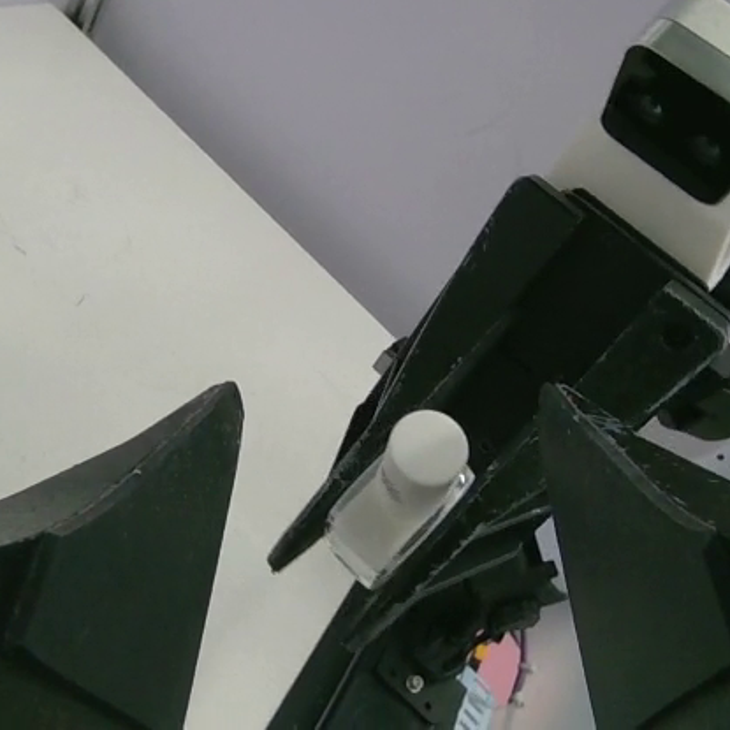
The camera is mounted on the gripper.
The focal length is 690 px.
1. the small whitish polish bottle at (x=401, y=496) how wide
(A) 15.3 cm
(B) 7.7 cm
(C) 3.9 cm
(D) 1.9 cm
D
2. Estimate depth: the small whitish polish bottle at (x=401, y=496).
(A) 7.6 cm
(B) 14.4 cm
B
